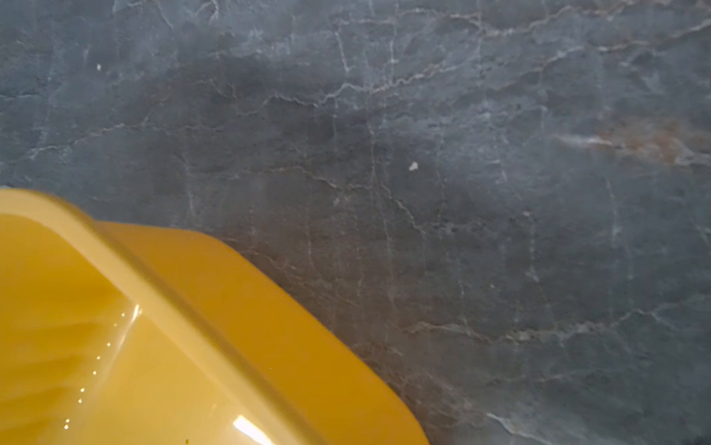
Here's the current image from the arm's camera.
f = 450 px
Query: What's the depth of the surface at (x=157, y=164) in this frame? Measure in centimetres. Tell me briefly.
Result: The camera sees the surface at (x=157, y=164) at a depth of 18.5 centimetres.
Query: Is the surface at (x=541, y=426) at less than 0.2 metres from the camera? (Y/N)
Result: Y
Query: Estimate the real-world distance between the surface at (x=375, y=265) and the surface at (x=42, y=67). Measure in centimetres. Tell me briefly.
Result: The distance separating the surface at (x=375, y=265) and the surface at (x=42, y=67) is roughly 16.8 centimetres.
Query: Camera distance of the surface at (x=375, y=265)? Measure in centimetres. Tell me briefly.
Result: The range from the camera to the surface at (x=375, y=265) is 14.7 centimetres.
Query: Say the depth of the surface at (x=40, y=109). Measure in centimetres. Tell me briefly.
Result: The surface at (x=40, y=109) appears at a camera distance of 21.1 centimetres.
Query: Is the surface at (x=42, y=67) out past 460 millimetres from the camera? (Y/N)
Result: N
